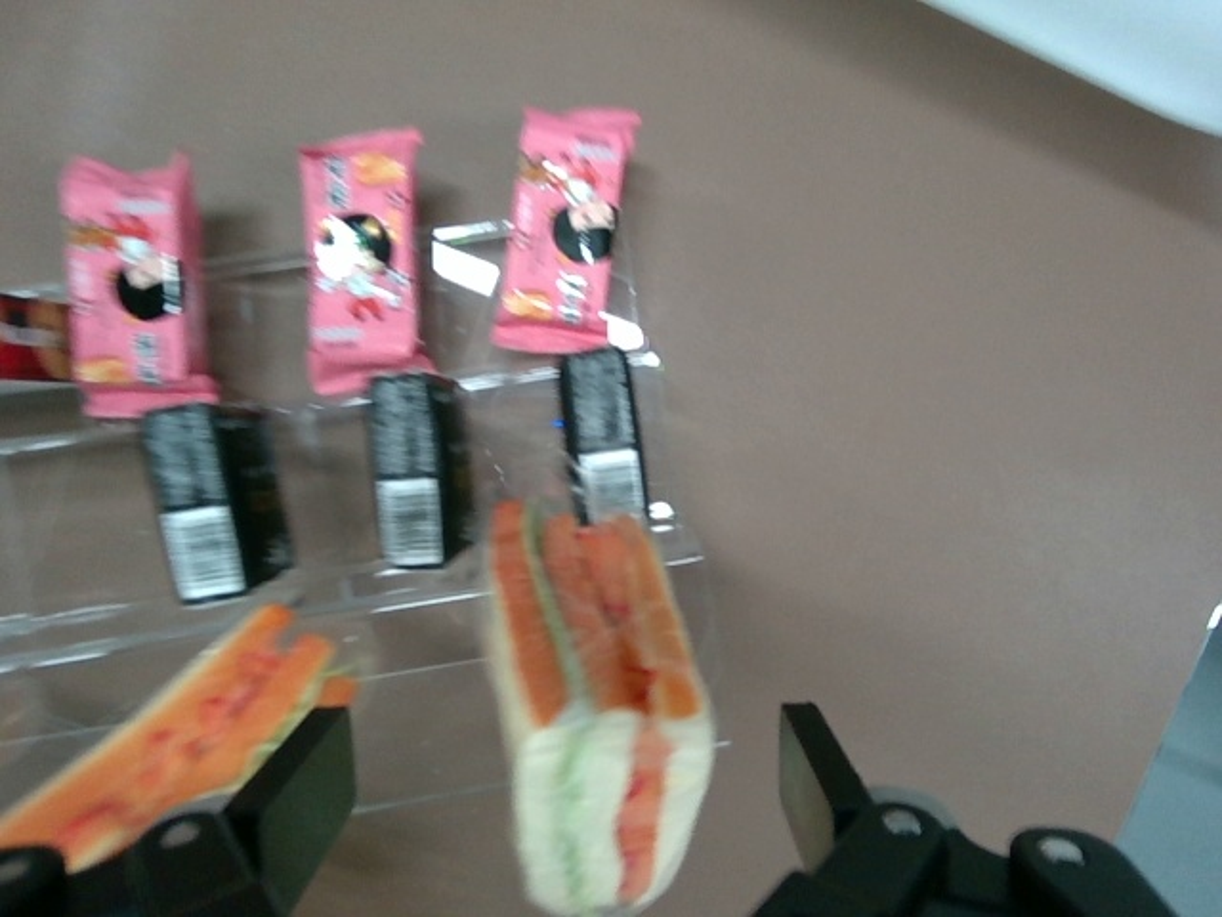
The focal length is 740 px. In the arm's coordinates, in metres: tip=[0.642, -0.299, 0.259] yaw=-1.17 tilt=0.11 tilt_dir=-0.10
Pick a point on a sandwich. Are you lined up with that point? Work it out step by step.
Sandwich: pixel (602, 717)
Going straight down, the gripper lands at: (574, 694)
Error right in the picture ≈ 0.006 m
Error up in the picture ≈ -0.004 m
Picture right, in the arm's axes = (cos(yaw), sin(yaw)) = (cos(-1.17), sin(-1.17)) = (0.390, -0.921)
Picture up, in the arm's axes = (-sin(yaw), cos(yaw)) = (0.921, 0.390)
Move = error right × picture right + error up × picture up = 0.006 × (0.390, -0.921) + (-0.004) × (0.921, 0.390) = (-0.001, -0.007) m
Target = tip + move = (0.642, -0.299) + (-0.001, -0.007) = (0.641, -0.306) m
Distance to move = √((-0.001)² + (-0.007)²) = 0.007 m
Lined up (within 0.02 m)? 0.007 < 0.02, so yes
